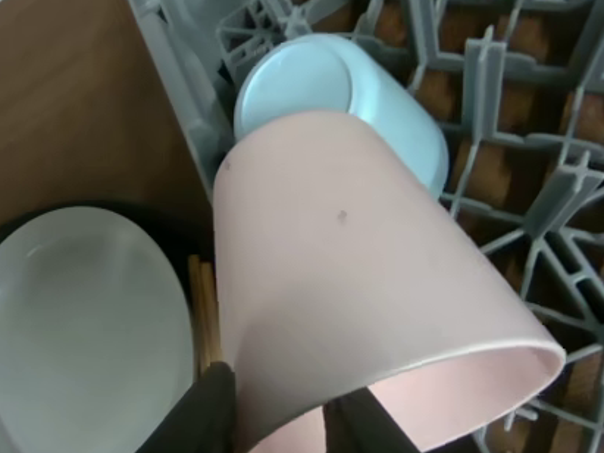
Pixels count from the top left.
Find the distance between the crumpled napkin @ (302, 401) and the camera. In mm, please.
Not in the image

At which pixel can you see the light-blue cup, and how far away, in mm?
(324, 96), 169 millimeters

Any small pink cup in view?
Yes

